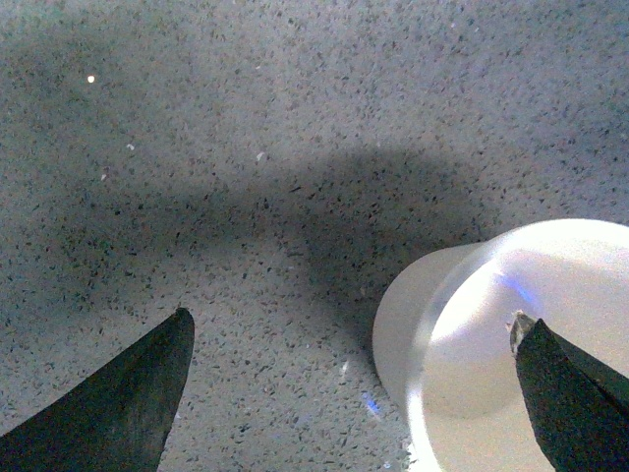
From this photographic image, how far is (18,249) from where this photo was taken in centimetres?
17.7

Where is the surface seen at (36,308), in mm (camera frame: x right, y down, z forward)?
(-125, 30, 175)

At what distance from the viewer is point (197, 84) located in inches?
7.49

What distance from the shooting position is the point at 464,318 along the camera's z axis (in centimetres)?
17.8

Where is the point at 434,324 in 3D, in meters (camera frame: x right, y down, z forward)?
(0.031, 0.021, 0.101)

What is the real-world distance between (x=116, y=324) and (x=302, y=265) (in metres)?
0.09

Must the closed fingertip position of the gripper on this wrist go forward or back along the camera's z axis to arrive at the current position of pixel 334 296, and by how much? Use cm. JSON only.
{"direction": "forward", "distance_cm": 7.7}

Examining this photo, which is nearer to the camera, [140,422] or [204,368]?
[140,422]

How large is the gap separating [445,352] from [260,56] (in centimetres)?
16.6

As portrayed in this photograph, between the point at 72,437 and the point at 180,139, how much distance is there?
150mm

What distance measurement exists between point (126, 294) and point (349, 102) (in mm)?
138

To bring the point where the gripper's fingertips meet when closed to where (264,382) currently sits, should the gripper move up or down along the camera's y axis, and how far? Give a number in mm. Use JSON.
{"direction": "down", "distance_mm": 41}

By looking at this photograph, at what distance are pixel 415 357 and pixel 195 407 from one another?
117 mm

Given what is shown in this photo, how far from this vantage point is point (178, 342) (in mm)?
91

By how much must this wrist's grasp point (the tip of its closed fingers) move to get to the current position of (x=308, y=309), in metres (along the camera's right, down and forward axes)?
(-0.012, 0.009, 0.076)

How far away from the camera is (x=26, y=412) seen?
172mm

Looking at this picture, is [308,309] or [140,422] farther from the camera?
[308,309]

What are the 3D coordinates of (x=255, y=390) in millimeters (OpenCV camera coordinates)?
(-26, 66, 174)

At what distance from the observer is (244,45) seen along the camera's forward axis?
0.19 meters

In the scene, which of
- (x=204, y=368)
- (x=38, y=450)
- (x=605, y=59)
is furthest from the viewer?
(x=605, y=59)

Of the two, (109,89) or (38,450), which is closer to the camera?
(38,450)

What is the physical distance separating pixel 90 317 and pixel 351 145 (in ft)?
0.47

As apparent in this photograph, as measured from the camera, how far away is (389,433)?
17.4 cm

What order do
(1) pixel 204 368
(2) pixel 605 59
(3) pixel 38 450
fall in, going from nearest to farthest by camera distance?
(3) pixel 38 450, (1) pixel 204 368, (2) pixel 605 59

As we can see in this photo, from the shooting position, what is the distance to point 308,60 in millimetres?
193

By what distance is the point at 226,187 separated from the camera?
18.3 cm

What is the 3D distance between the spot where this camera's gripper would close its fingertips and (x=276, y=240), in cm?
8.6
